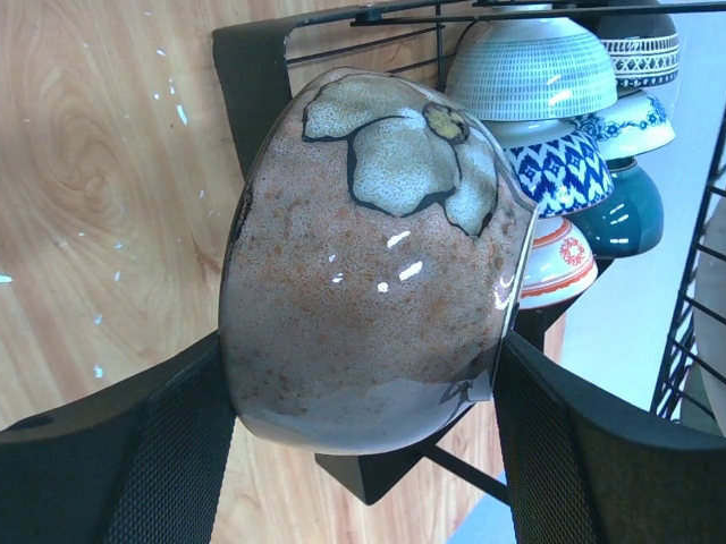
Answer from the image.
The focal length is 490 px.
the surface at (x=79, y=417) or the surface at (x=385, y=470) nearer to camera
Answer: surface at (x=79, y=417)
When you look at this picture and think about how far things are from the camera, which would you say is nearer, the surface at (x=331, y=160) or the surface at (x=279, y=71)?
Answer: surface at (x=331, y=160)
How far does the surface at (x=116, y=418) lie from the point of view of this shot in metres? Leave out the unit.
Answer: 0.08
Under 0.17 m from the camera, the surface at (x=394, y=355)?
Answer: Yep.
